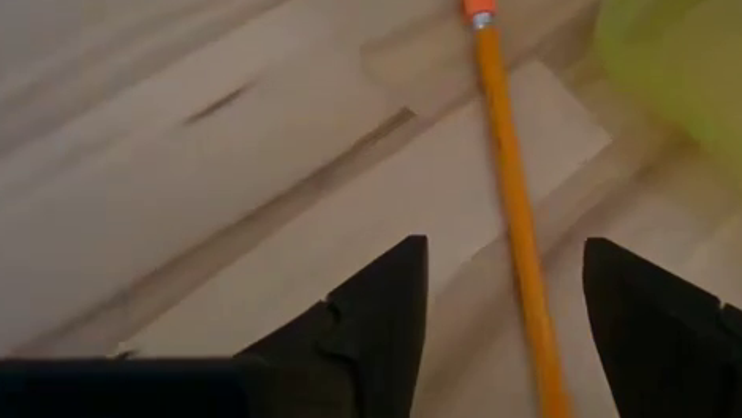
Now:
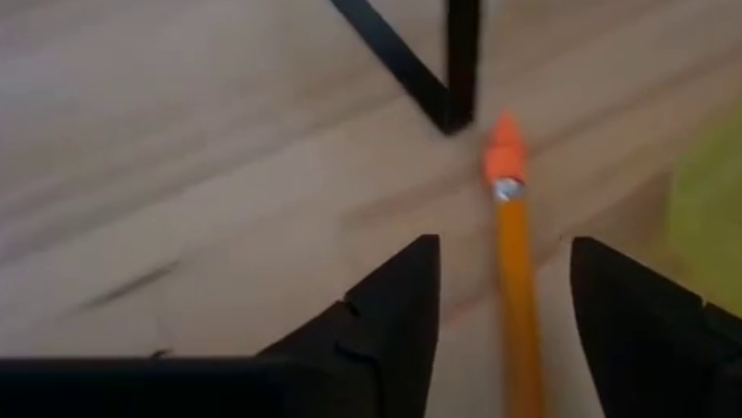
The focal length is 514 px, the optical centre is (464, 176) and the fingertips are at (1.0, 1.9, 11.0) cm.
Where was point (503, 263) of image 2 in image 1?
[484, 76]
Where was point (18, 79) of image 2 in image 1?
out of view
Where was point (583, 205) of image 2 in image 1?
[539, 26]
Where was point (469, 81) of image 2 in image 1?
out of view
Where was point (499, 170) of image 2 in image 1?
[475, 4]
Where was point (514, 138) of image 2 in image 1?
out of view
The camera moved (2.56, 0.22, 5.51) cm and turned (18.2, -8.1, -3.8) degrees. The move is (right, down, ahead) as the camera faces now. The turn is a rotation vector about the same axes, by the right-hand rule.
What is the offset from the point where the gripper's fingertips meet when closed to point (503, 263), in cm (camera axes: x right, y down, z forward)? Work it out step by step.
Match in image 1: (484, 76)
Lens distortion: small
Corrected for the turn = (484, 76) rotated by (-18.2, 8.1, 3.8) degrees = (559, 245)
Parallax in x = 559 - 503 = 56 px
Pixels from centre = 559 - 464 = 95 px
Depth = (focal length * move right - pixels from centre * move ahead) / parallax = (514 * 2.56 - 95 * 5.51) / 56 = (1315.84 - 523.45) / 56 = 792.39 / 56 = 14.1 cm
Right of the camera = (x - centre x) * depth / focal length = (503 - 464) * 14.1 / 514 = 1.1 cm
Down from the camera = (y - centre y) * depth / focal length = (263 - 176) * 14.1 / 514 = 2.4 cm
Offset = (right, down, depth) - fingertips = (1.1, 2.4, 14.1) - (1.0, 1.9, 11.0) = (0.1, 0.5, 3.1) cm
Would the fingertips close on that exact spot? no
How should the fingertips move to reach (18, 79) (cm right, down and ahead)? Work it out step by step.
Match in image 1: out of view, so can't triangulate
Estimated depth: about 17.6 cm
Right of the camera: about -15.5 cm
Down from the camera: about -3.4 cm
Offset = (right, down, depth) - fingertips = (-15.5, -3.4, 17.6) - (1.0, 1.9, 11.0) = (-16.5, -5.3, 6.6) cm
Would the fingertips close on that exact spot? no
